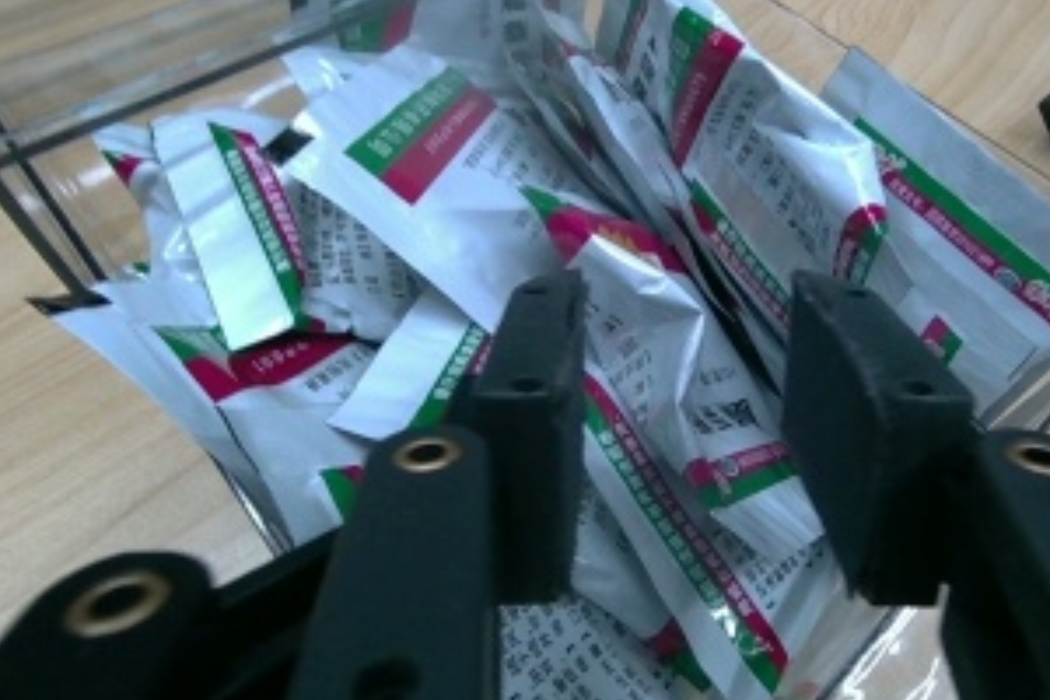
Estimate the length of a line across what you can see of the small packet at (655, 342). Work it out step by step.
Real size ≈ 6.8 cm
Endpoints: (555, 196), (797, 548)
Apparent size = √((797 - 555)² + (548 - 196)²) = 427 px
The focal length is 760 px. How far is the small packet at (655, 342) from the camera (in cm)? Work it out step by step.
Depth = focal length · real size / apparent size = 760 · 6.8 / 427 = 12.1 cm
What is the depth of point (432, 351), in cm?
11.9
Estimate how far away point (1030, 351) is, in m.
0.140
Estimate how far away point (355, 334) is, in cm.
13.6
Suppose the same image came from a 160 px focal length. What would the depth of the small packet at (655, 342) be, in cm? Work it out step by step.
Depth = focal length · real size / apparent size = 160 · 6.8 / 427 = 2.5 cm
